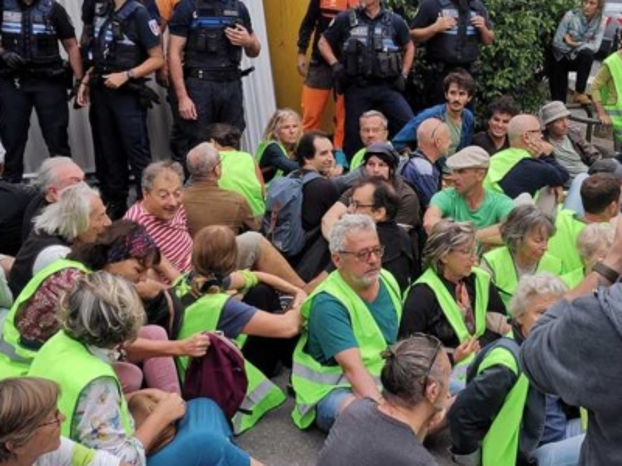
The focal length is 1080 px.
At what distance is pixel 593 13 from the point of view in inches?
410

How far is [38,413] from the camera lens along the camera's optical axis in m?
3.25

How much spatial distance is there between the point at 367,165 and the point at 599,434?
4.77 m

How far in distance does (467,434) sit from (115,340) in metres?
1.50

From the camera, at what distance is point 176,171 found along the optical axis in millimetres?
5964

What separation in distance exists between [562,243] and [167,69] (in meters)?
3.67

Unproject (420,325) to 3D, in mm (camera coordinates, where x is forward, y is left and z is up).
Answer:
(4996, -510, -430)

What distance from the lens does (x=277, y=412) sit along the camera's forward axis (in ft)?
17.4

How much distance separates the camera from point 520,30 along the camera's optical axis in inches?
392

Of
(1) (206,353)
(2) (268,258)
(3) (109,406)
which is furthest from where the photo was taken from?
(2) (268,258)

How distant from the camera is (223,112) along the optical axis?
8.24 meters

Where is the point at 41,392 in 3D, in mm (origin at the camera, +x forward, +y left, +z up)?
(3283, 808, -478)

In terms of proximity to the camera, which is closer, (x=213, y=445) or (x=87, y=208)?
(x=213, y=445)

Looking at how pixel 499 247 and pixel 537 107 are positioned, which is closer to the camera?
pixel 499 247

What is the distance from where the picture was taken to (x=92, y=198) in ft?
17.1

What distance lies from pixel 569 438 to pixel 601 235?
1.37 metres

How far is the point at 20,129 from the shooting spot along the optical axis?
25.7 feet

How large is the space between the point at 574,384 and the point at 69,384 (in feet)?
7.52

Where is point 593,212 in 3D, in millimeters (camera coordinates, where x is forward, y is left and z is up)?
(5896, -1560, 116)

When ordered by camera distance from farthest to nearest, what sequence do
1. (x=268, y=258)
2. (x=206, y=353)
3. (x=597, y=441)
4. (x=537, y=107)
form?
(x=537, y=107)
(x=268, y=258)
(x=206, y=353)
(x=597, y=441)

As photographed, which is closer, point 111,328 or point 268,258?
point 111,328

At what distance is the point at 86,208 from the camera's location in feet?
17.0

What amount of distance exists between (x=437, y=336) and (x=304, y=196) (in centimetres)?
165
